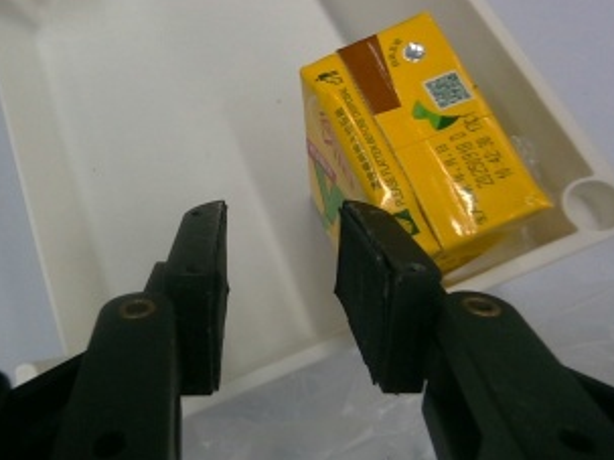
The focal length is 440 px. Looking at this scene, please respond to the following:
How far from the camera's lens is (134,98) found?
24.7 centimetres

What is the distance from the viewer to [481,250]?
124mm

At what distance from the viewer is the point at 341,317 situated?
207 mm

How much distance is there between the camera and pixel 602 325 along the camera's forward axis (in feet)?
0.67

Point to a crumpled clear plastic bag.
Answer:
[317, 430]

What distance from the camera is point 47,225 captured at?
206 mm

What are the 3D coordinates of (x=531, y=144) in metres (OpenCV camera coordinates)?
(0.077, -0.029, 0.160)

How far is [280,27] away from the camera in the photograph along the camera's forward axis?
25.5 cm

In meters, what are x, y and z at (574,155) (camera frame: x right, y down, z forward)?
(0.082, -0.023, 0.145)

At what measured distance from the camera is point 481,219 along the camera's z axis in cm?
11.0

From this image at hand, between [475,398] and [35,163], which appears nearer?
[475,398]

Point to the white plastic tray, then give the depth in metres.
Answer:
(136,114), 0.244 metres

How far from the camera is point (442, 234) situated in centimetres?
11.0

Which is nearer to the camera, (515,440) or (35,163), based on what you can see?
(515,440)

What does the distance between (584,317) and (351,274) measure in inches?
6.26

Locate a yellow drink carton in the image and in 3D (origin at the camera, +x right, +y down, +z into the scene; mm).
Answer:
[420, 146], at (28, -21, 114)

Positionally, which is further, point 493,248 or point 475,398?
point 493,248

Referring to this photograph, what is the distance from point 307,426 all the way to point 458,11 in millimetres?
178

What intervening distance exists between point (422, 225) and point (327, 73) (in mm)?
49

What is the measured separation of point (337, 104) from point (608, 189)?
86 millimetres
